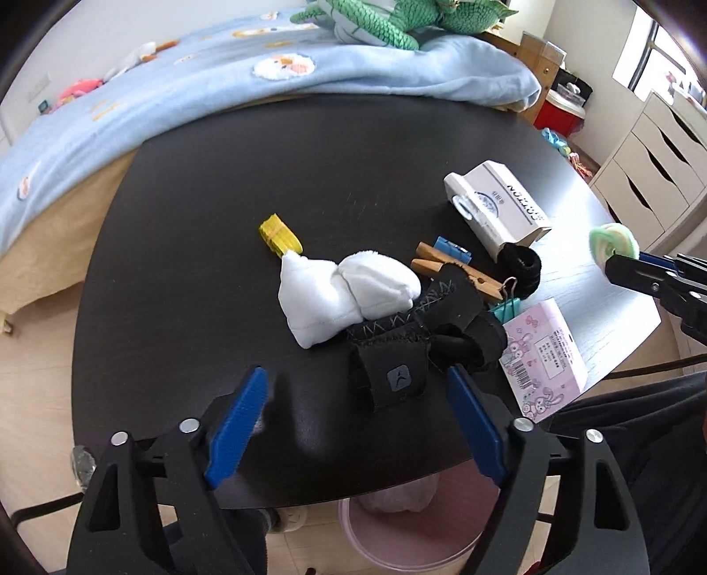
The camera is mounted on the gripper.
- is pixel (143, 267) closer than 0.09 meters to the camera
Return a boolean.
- False
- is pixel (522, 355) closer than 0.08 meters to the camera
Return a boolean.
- False
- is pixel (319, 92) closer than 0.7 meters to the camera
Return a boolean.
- True
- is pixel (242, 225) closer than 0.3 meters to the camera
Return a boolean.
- True
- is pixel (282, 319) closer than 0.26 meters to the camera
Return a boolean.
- True
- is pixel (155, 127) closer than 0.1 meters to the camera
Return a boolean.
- False
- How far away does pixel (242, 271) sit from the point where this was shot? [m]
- 0.159 meters.
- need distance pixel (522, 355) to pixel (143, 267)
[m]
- 0.261 meters.
